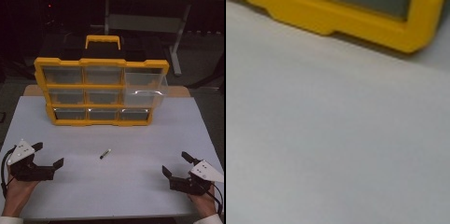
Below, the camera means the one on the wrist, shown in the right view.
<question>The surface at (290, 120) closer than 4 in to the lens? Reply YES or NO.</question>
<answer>NO.</answer>
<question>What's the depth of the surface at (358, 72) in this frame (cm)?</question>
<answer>29.2 cm.</answer>
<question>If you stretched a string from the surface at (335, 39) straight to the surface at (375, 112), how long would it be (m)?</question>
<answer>0.091 m.</answer>
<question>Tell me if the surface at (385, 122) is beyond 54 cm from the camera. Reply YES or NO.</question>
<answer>NO.</answer>
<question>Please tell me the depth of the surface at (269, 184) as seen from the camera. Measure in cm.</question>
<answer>20.6 cm.</answer>
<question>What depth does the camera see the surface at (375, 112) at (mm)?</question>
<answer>260 mm.</answer>
